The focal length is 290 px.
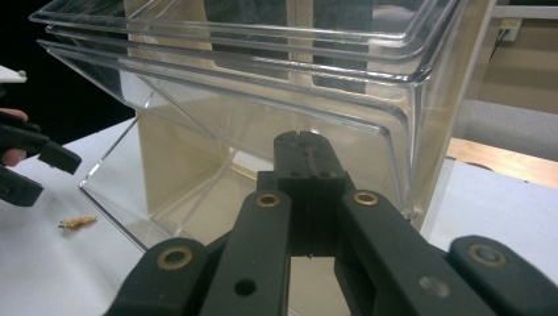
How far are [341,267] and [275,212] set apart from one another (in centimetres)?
2.9

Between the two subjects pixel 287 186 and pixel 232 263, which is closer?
pixel 232 263

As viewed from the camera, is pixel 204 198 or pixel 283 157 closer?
pixel 283 157

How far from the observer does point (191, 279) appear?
5.2 cm

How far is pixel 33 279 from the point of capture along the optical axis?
26.6 cm

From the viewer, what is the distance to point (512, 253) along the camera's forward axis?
57 millimetres

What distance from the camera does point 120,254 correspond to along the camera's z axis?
0.284 metres

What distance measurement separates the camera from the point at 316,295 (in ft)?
0.760

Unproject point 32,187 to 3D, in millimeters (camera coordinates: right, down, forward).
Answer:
(-219, 27, 253)

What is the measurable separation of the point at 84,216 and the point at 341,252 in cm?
35.2

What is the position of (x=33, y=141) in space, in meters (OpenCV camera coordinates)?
(-0.267, -0.018, 0.309)

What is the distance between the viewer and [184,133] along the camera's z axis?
328 mm

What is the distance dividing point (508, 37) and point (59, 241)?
1594 mm

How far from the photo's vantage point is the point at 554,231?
275mm

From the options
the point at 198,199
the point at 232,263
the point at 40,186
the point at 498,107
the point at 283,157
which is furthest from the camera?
the point at 498,107

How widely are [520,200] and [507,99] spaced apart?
1294 mm

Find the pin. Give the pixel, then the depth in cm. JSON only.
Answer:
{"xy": [78, 221], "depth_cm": 32.0}

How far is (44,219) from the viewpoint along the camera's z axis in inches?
13.19
